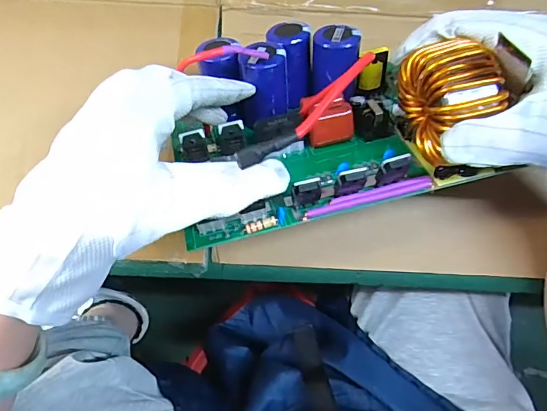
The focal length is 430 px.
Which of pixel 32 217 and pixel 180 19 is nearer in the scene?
pixel 32 217

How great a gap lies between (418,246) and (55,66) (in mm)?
318

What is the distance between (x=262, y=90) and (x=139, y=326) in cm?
49.3

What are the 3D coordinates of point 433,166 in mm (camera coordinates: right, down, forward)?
(90, -22, 252)

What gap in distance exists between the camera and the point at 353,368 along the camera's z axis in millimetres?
449

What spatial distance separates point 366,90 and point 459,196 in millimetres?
108

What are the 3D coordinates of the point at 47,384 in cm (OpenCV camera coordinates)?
(-17.0, 13.5, 31.6)

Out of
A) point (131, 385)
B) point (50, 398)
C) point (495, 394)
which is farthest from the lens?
point (495, 394)

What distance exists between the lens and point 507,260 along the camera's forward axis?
34.1 cm

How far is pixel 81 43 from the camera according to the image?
1.106 feet

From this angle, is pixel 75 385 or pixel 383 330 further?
pixel 383 330

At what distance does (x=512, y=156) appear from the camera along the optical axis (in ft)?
0.710

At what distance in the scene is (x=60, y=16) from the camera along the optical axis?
1.093 ft

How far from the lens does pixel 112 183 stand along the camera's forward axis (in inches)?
7.79

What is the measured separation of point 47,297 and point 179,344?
0.879 metres

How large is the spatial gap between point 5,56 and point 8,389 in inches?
10.06

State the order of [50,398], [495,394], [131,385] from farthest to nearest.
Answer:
[495,394]
[131,385]
[50,398]

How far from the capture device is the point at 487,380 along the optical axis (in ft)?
1.408

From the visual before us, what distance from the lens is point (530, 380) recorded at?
0.453 m

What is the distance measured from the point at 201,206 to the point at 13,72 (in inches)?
9.10

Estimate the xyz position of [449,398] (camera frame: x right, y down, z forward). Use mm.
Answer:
(172, 190, 439)

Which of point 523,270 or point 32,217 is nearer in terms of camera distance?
point 32,217

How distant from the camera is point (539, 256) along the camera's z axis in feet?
1.091
